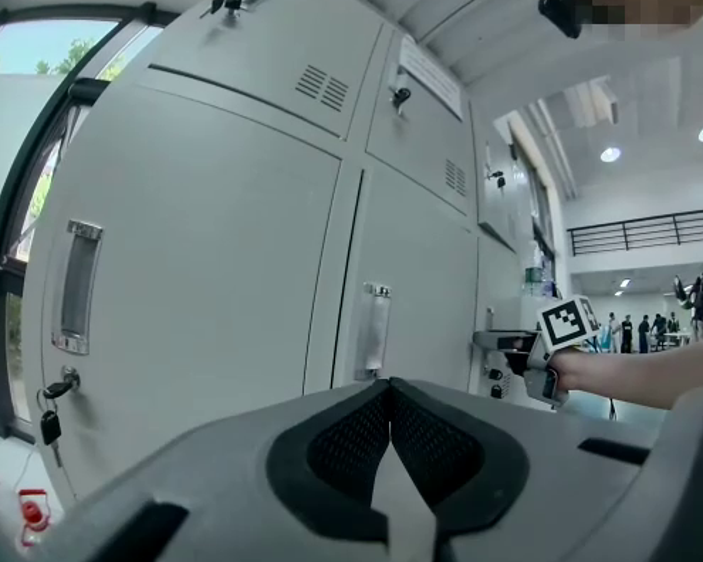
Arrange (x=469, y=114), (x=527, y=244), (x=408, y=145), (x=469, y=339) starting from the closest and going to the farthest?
(x=408, y=145) < (x=469, y=339) < (x=469, y=114) < (x=527, y=244)

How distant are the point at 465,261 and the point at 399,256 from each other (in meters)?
0.168

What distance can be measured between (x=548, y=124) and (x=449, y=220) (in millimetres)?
4977

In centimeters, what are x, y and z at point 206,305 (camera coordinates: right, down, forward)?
(-12.5, 2.2, 17.1)

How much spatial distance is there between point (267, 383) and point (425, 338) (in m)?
0.214

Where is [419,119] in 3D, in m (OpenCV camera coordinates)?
(0.119, -0.299, 0.324)

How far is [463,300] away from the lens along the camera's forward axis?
1.152 feet

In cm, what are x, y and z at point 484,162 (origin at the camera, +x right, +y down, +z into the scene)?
(32.4, -29.6, 42.6)

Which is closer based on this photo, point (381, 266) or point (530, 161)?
point (381, 266)

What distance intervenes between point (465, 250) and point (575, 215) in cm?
636.4

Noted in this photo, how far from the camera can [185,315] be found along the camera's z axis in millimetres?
162

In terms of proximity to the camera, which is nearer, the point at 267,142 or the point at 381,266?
the point at 267,142

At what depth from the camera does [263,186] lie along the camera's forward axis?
19.6 centimetres

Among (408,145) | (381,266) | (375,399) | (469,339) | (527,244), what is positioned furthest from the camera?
(527,244)

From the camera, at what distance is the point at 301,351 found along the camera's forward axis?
0.691 feet

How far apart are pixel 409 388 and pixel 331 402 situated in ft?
0.124

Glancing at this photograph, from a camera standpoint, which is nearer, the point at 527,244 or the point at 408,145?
the point at 408,145

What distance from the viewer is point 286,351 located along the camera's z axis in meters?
0.203

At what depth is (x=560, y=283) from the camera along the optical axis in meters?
3.341

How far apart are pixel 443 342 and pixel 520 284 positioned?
0.415m

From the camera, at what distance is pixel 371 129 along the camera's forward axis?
0.875 feet

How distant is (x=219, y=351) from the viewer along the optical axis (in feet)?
0.571

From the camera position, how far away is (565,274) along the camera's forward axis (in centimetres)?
332.8
